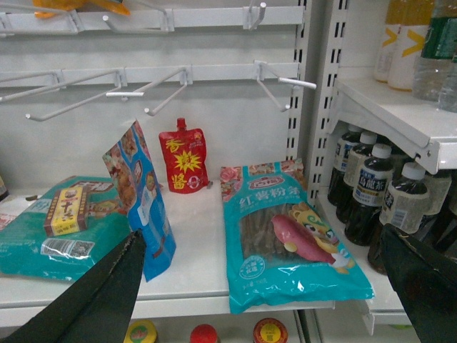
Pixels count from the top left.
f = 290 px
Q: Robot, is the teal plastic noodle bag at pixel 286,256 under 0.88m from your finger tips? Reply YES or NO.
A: YES
